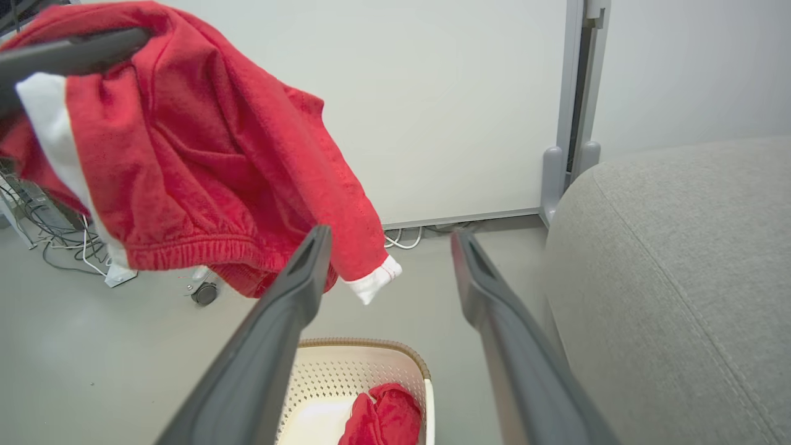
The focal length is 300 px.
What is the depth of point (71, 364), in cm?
75.0
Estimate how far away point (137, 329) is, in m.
0.814
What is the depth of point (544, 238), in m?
0.790
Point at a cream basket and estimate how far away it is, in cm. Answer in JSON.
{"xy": [371, 344], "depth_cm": 44.9}
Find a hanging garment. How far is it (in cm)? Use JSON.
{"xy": [204, 155], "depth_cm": 14.0}
